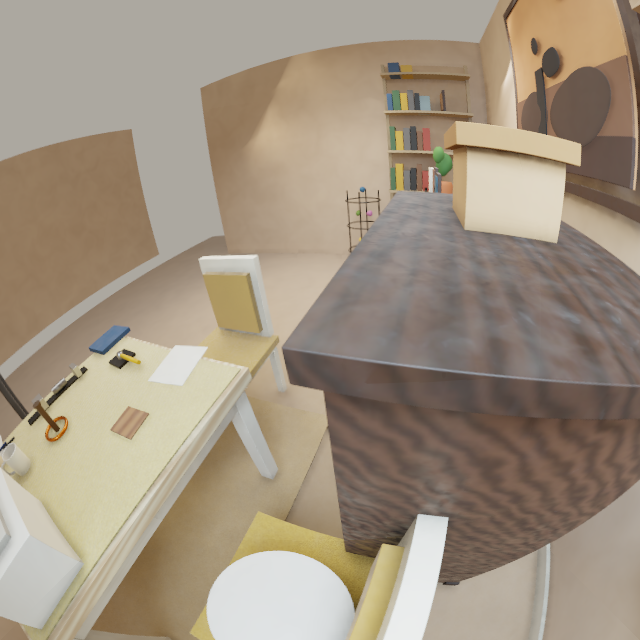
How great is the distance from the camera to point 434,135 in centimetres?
272.9

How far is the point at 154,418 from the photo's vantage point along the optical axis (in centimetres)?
78.0

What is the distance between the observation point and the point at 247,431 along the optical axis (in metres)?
1.059

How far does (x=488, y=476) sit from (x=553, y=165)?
0.485 meters

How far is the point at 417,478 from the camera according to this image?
0.925ft

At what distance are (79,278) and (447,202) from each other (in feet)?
19.051

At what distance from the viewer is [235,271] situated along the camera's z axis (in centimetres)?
148.4

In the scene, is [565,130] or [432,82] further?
[432,82]

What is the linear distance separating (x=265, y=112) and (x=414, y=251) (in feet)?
13.633

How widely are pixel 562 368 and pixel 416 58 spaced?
12.972ft

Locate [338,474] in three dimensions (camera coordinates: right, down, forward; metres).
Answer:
(0.024, 0.204, 0.333)

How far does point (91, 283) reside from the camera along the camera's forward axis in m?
4.137

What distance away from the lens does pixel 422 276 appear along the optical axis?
0.285 m

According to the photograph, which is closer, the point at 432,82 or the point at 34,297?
the point at 432,82

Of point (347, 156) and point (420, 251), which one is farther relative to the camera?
point (347, 156)

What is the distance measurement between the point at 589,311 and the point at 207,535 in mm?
1570

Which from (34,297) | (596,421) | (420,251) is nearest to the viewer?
(596,421)

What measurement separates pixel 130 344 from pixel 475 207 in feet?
4.805

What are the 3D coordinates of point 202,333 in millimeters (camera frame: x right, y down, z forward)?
(-1156, 133, 2605)

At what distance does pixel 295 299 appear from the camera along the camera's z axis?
2.999m

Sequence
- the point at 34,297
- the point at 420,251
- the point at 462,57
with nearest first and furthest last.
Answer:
the point at 420,251 < the point at 462,57 < the point at 34,297

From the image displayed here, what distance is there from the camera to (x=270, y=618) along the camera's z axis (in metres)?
0.377

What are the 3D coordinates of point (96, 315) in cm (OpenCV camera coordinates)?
(-338.8, -6.8, 333.2)
